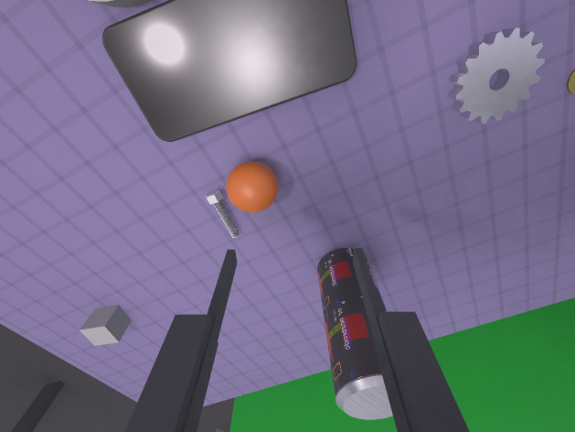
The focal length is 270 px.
Between the can seen at (351,339) and the block seen at (105,325), the greater distance from the camera belongs to the block.
As the crow flies, the ball seen at (251,187) to the can seen at (351,339) is 5.0 inches.
In this image, the depth of the bolt seen at (222,210) is roughly 9.3 inches.
The distance between the lens and the gear seen at (508,81) is 7.2 inches.
